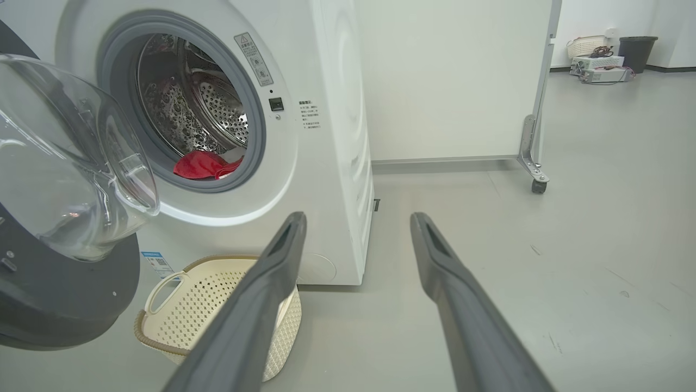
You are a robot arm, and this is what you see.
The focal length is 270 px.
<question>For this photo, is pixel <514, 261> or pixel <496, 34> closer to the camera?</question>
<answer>pixel <514, 261></answer>
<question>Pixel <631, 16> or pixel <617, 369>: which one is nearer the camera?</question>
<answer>pixel <617, 369></answer>
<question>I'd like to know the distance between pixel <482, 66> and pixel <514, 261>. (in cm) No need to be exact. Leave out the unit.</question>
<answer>62</answer>
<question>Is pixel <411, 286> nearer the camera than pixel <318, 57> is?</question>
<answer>no</answer>
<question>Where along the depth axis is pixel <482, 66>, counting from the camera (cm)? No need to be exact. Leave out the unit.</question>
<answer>84</answer>
